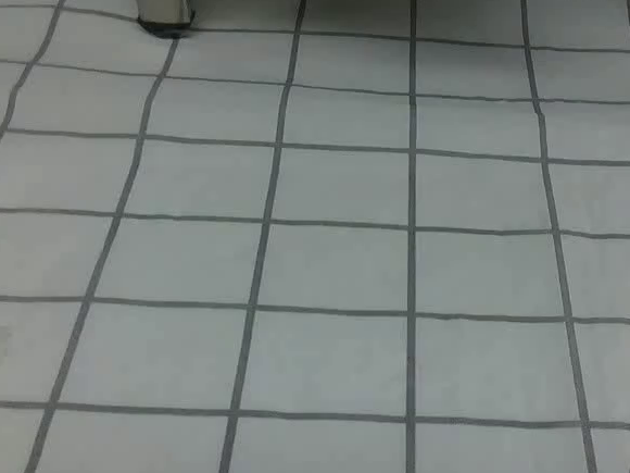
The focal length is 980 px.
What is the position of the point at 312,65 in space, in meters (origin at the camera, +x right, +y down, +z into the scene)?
(-0.001, -0.067, 0.389)

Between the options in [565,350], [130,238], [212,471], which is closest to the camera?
[212,471]

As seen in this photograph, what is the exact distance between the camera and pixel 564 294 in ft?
0.970

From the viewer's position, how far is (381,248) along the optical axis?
1.022 ft

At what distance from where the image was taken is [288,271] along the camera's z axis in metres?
0.305

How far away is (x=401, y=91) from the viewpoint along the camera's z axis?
376 mm

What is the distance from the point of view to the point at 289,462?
0.827 ft

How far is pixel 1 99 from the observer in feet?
1.216

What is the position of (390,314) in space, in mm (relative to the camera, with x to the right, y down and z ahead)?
(22, 23, 291)

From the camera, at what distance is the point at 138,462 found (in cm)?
25.3

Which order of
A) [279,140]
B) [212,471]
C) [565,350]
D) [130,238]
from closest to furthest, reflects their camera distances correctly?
[212,471] → [565,350] → [130,238] → [279,140]

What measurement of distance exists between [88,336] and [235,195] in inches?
2.88

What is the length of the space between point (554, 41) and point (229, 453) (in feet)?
0.770

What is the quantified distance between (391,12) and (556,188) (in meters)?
0.126

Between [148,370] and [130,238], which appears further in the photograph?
[130,238]

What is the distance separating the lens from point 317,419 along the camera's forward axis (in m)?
0.263

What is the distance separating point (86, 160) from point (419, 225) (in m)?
0.117

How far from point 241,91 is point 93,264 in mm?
101

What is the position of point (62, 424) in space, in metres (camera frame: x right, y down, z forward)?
(-0.066, 0.050, 0.263)

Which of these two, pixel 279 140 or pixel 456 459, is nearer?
pixel 456 459

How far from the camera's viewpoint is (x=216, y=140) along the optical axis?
354 mm

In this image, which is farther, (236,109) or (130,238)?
(236,109)

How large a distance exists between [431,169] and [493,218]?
0.032 m
